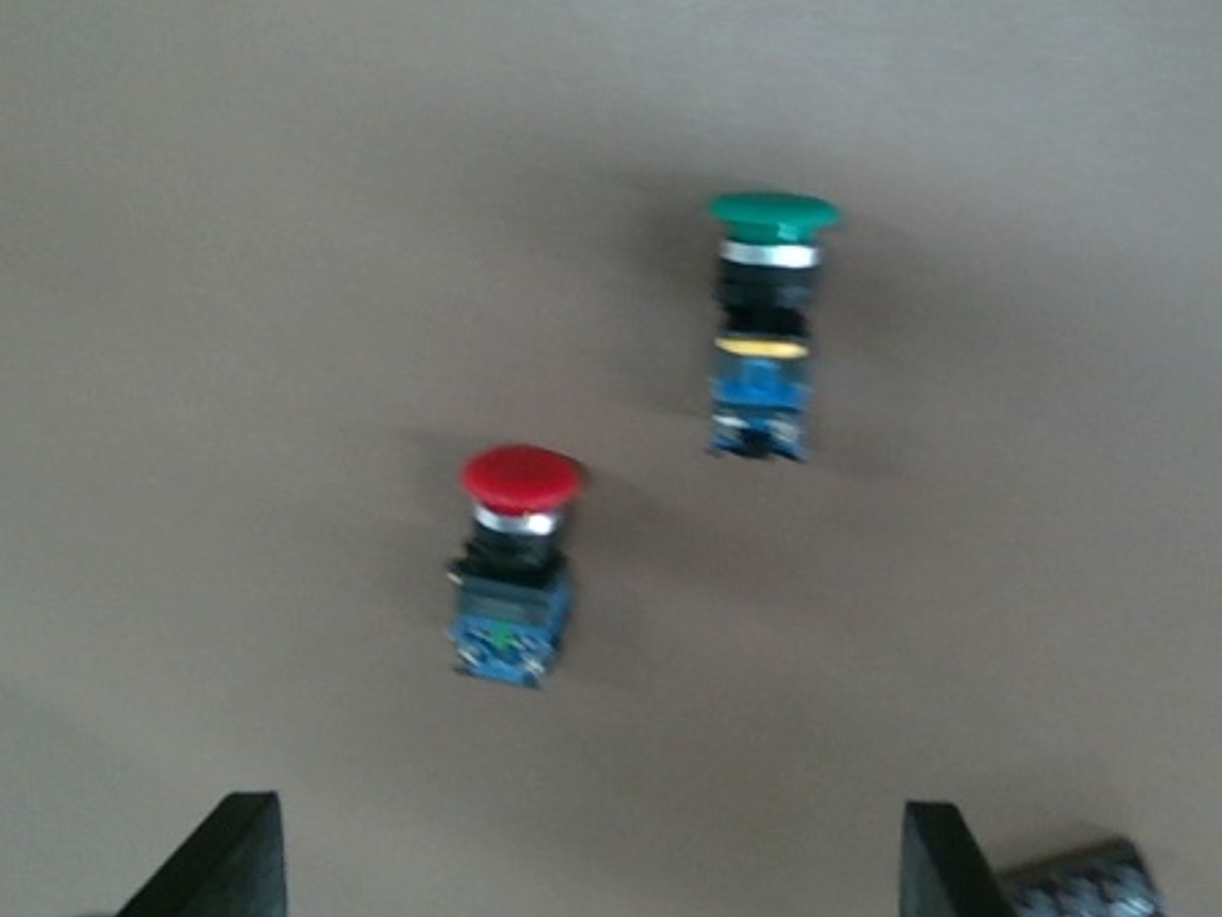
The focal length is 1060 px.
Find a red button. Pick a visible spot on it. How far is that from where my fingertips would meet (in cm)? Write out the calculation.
Where the fingertips would meet: at (603, 828), depth ≈ 16.4 cm
Red button: at (516, 478), depth ≈ 34.9 cm
Forward = object depth - fingertip depth = 34.9 - 16.4 = 18.5 cm
Right of the fingertips ≈ -4.1 cm
Down from the fingertips ≈ -4.8 cm
Total distance = √(forward² + right² + down²) = √(18.5² + (-4.1)² + (-4.8)²) = 19.5 cm
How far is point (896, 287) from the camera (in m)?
0.34
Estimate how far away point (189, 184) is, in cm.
35.7
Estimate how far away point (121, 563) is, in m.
0.41
